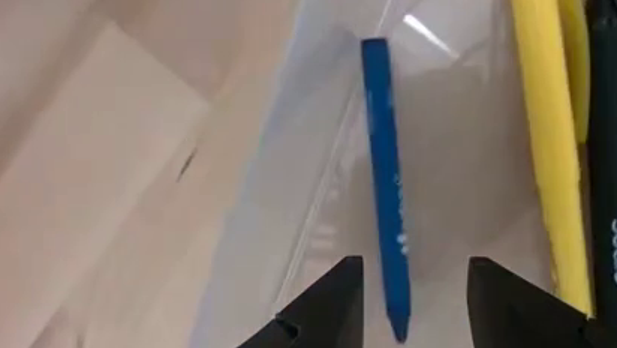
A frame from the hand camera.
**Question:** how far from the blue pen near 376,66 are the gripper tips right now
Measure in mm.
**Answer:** 60 millimetres.

